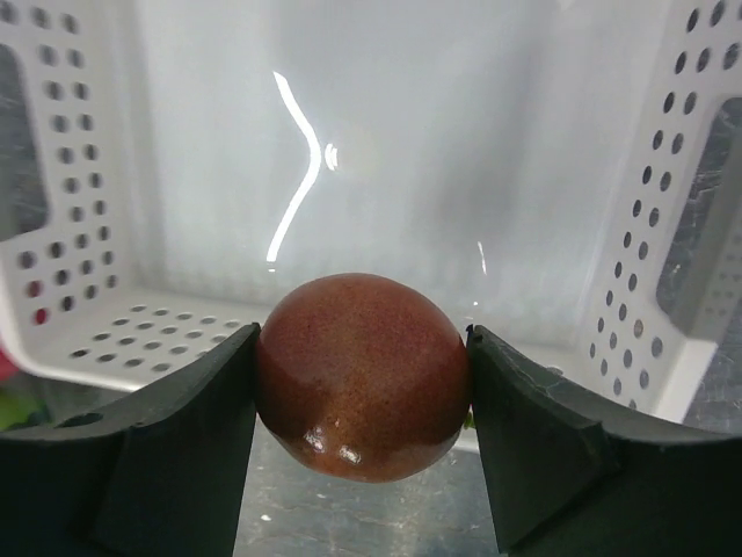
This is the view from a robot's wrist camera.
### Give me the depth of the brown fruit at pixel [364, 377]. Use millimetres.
111

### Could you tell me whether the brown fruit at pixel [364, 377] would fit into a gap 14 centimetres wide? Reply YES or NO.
YES

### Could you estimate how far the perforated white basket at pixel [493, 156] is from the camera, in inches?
8.7

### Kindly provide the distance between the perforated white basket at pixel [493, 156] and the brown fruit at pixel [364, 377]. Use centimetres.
15.1

